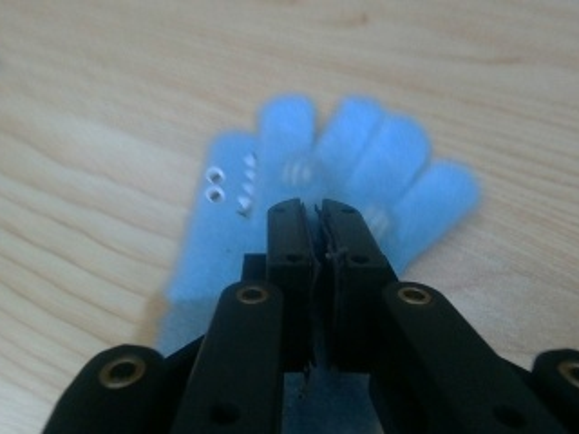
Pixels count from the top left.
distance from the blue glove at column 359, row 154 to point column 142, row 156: 2.9 in
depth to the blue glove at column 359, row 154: 4.7 in
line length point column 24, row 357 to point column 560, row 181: 7.0 in
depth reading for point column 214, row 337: 2.4 in
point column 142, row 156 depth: 5.3 in
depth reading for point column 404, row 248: 4.0 in
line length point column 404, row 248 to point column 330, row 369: 1.5 in
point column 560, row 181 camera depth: 5.6 in
